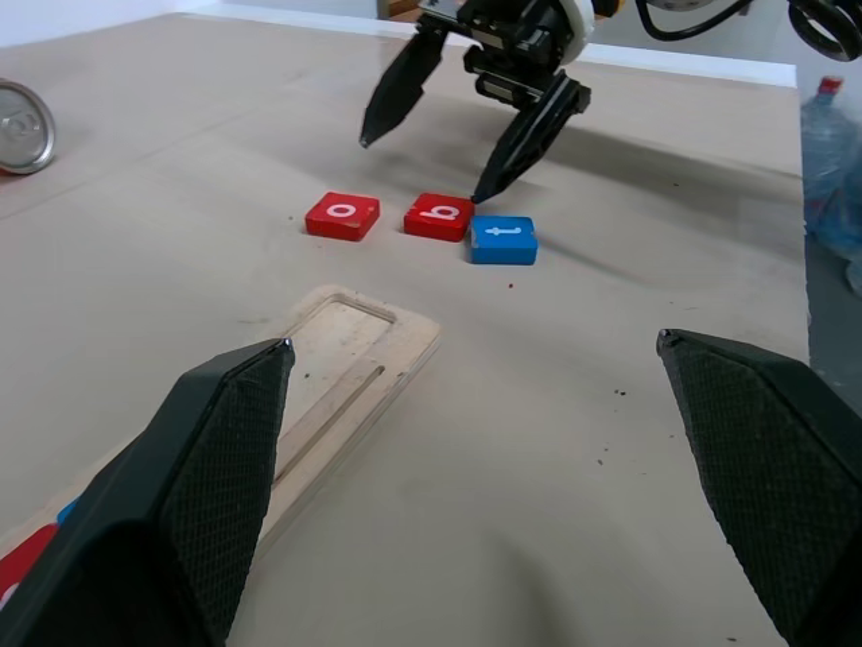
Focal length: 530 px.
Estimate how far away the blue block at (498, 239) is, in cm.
24.5
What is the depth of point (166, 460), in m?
0.061
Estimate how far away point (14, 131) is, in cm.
30.3
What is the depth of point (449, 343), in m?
0.206
